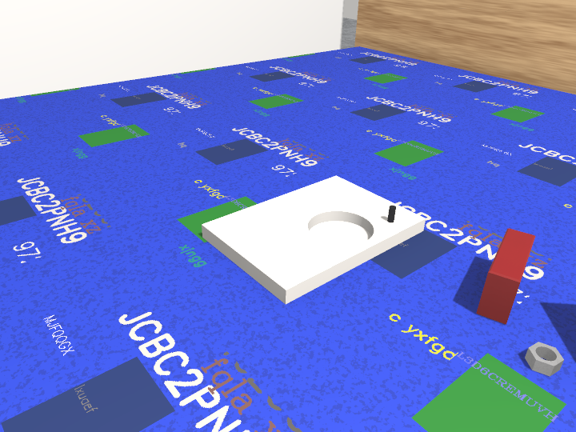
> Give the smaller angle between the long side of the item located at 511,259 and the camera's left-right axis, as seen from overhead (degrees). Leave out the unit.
58
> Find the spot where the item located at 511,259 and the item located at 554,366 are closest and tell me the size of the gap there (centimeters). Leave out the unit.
1.9
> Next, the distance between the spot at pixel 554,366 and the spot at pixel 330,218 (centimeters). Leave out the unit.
15.8
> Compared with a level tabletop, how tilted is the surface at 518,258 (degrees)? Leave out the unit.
0
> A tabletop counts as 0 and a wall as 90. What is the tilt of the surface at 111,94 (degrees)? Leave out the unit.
0
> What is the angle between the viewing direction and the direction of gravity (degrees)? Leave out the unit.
60
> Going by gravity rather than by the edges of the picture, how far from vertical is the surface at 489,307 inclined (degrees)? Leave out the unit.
0
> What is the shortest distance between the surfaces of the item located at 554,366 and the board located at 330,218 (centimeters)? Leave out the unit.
9.9
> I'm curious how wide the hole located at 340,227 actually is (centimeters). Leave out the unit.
4.2
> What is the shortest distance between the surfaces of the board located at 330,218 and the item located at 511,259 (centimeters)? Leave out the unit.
5.3
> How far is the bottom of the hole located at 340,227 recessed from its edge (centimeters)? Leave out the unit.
0.8
